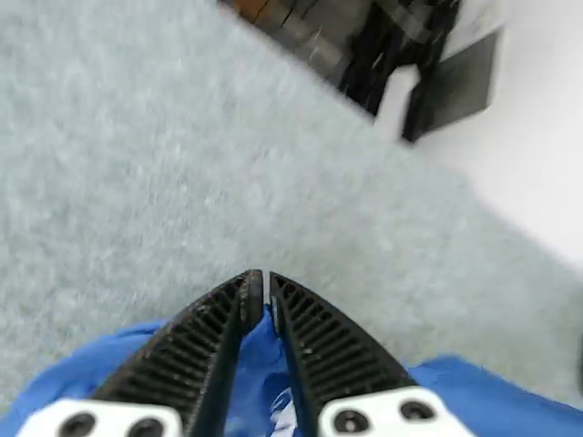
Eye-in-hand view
camera to point column 189, row 57 distance pls
0.333 m
What's the camera's distance to point column 271, row 243?
0.329 m
Point column 547, row 55 — depth?
0.611 m
Say the depth of point column 414, row 184.
0.405 m
How far is point column 402, row 242 from where the picture was taken?
0.385 m
What's the z-distance of point column 168, row 414 from the camera?
0.072 m
